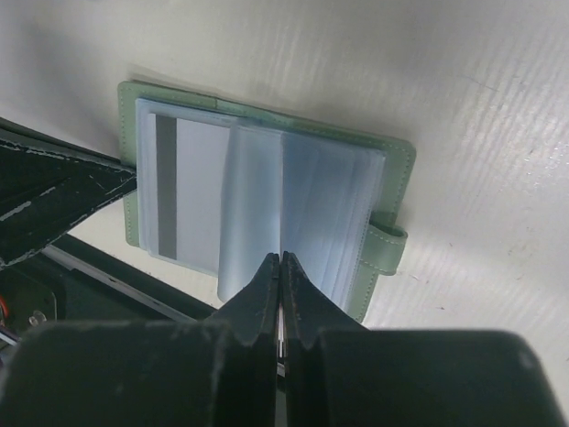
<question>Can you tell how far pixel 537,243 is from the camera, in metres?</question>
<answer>Looks like 0.155 m.</answer>
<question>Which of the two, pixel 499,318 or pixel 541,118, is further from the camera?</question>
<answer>Farther: pixel 499,318</answer>
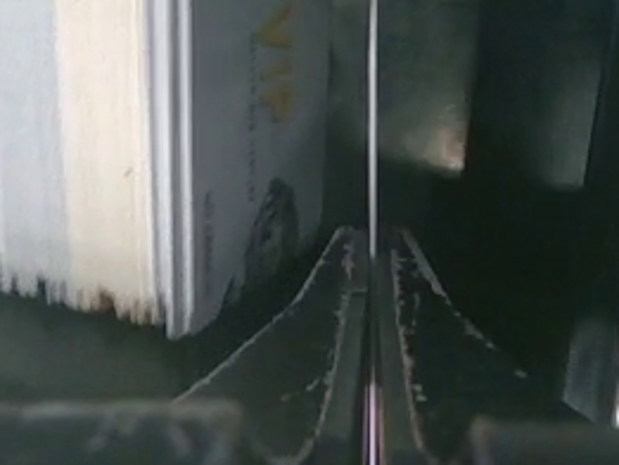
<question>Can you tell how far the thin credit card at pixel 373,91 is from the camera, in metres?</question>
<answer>Looks like 0.219 m.</answer>
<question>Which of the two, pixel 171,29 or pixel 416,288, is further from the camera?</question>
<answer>Farther: pixel 171,29</answer>
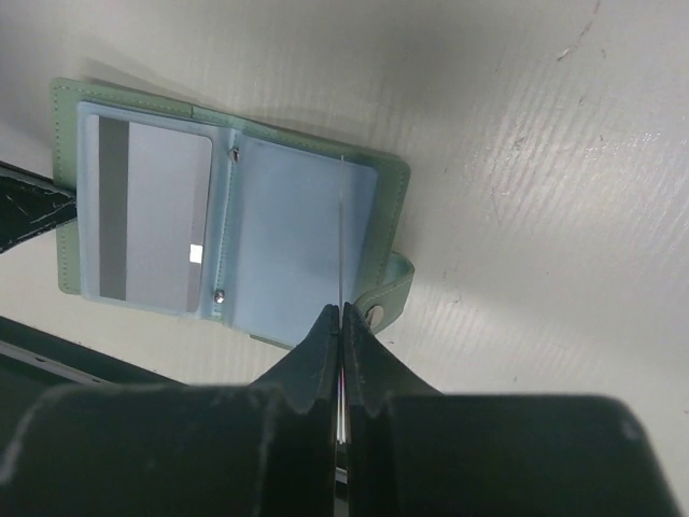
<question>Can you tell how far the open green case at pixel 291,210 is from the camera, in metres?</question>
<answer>Looks like 0.187 m.</answer>
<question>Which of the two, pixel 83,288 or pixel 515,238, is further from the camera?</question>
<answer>Farther: pixel 83,288</answer>
